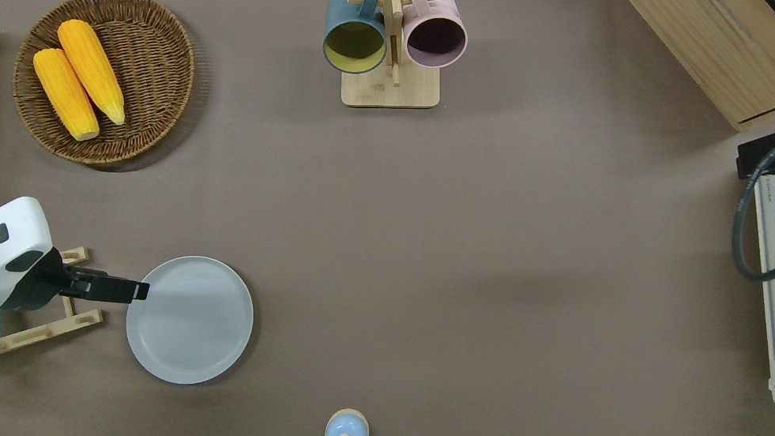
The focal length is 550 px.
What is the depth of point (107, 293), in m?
0.627
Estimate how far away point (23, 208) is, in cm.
55.2
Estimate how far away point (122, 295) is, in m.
0.653
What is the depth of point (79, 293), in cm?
63.0
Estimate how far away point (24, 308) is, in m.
0.592
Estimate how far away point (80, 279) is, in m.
0.625
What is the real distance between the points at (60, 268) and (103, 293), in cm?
5.3
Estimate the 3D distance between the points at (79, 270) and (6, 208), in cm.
12.2
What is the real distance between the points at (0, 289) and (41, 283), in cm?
4.8
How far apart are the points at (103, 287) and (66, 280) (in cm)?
3.9
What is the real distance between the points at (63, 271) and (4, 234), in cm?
8.9
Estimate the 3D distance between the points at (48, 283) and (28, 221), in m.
0.088
